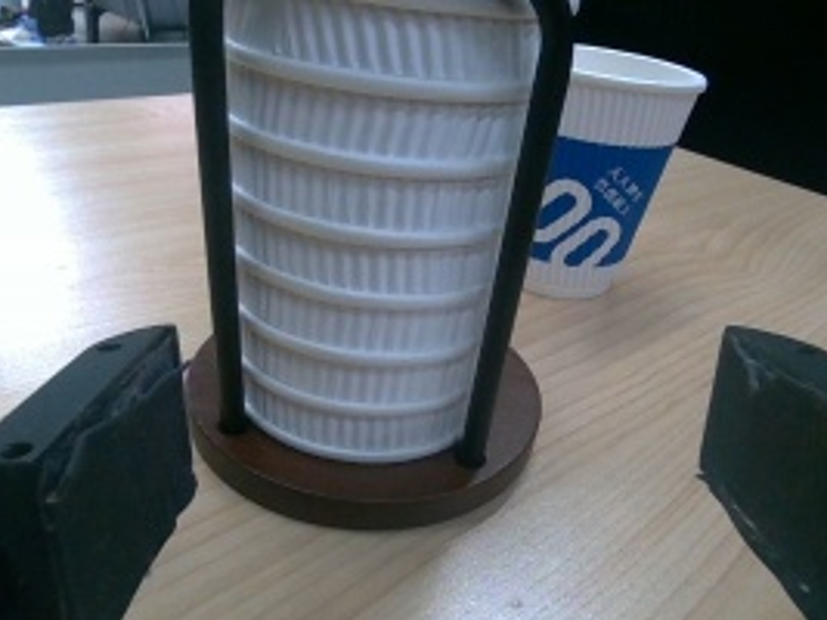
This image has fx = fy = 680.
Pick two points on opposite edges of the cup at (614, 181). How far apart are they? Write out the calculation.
Physical span ~ 10.4 cm
Opposite edges: (590, 295), (642, 56)
Apparent span = sqrt((642 - 590)**2 + (295 - 56)**2) = 245 px
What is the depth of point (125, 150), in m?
0.388
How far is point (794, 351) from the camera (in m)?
0.091
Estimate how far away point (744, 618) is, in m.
0.159
